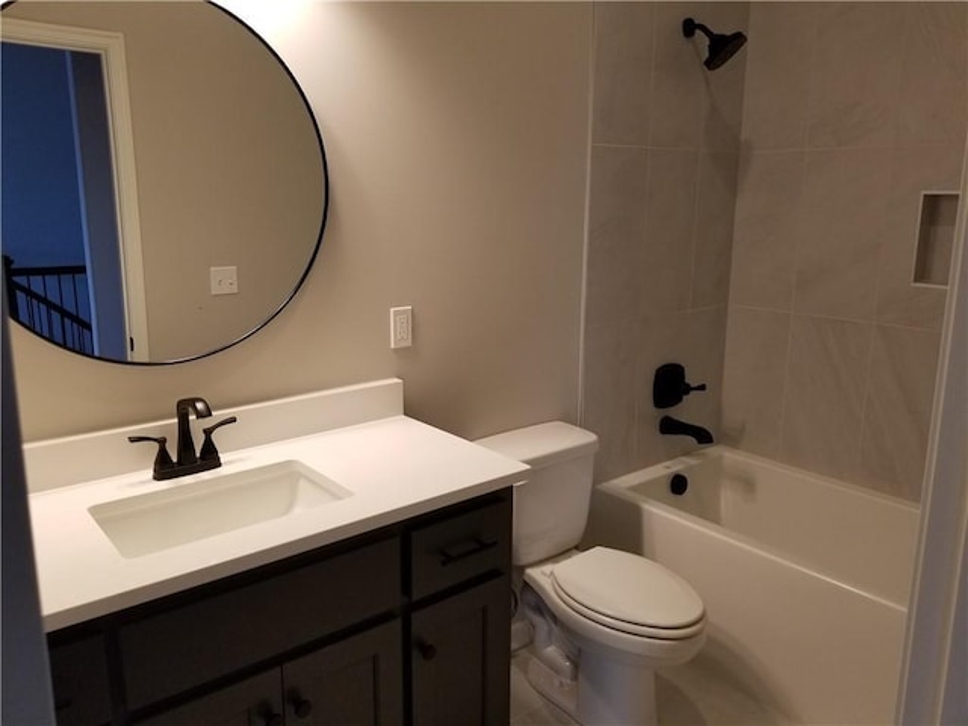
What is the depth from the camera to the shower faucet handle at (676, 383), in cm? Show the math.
Edge pixels: (652, 386), (706, 386)
Real size across the view ≈ 19.4 cm
Size in the image = 706 − 652 = 54 px
Focal length ≈ 770 px
Distance = focal length × real size ÷ size in the image = 770 × 19.4 ÷ 54 = 276.6 cm
